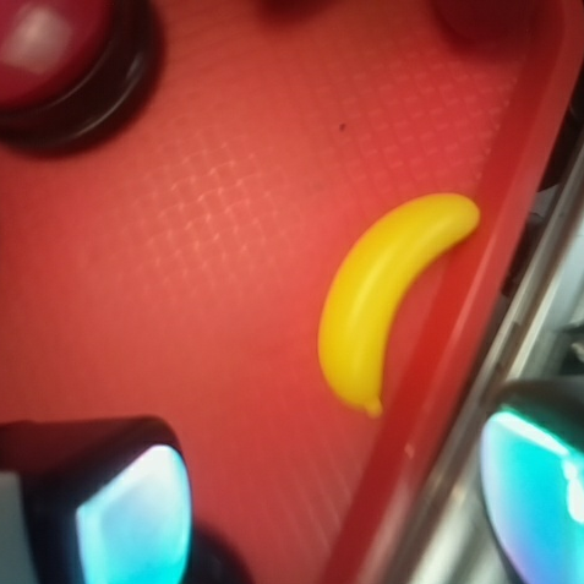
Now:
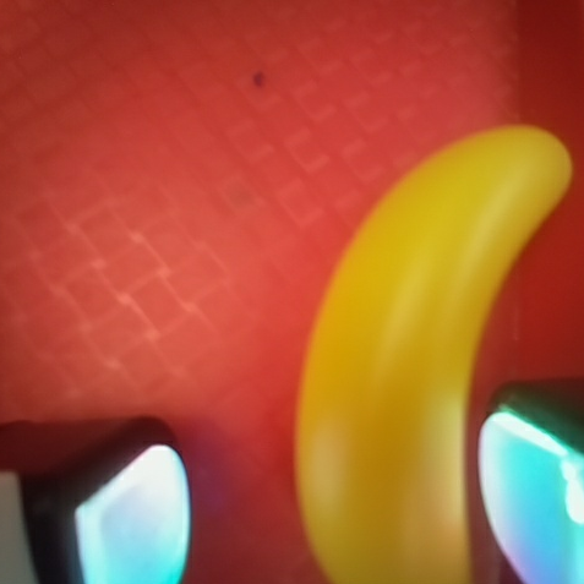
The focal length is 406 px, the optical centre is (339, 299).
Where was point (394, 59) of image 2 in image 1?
[418, 129]
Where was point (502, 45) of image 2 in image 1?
[487, 131]
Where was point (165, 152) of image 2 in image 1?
[288, 155]
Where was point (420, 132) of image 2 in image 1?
[418, 174]
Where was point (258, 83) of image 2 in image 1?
[342, 129]
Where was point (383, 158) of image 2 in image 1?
[394, 183]
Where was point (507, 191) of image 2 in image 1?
[438, 218]
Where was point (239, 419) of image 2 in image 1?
[290, 288]
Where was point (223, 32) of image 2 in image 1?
[331, 96]
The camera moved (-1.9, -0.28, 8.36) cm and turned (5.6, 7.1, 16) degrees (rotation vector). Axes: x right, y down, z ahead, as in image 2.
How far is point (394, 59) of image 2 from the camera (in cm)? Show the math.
In image 1: (418, 129)
Lens distortion: too large to triangulate
Estimated depth ~ 9.0 cm
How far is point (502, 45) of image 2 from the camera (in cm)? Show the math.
In image 1: (487, 131)
Lens distortion: too large to triangulate
Estimated depth ~ 9.7 cm
